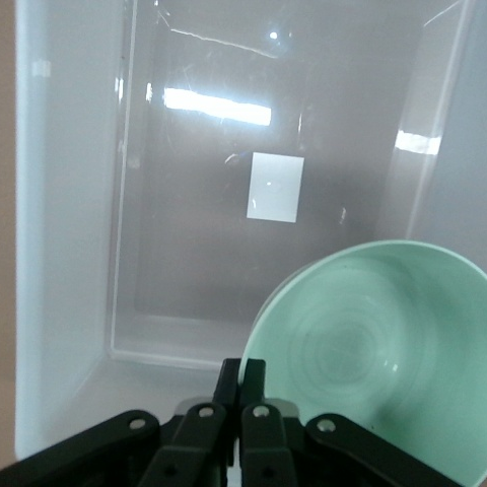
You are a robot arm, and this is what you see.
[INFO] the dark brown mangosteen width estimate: Not visible
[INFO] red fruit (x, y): No red fruit visible
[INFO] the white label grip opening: 3.5 cm
